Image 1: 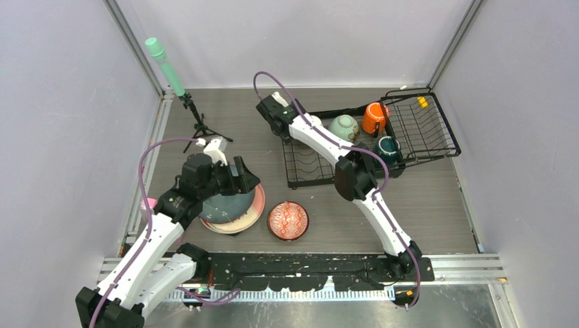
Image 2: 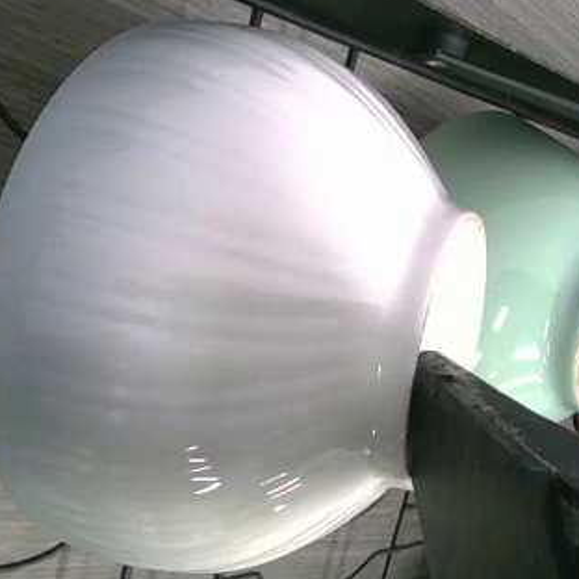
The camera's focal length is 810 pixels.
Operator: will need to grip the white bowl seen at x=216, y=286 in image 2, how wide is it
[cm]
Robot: 7.6
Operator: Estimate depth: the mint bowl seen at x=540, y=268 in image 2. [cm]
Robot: 22.8
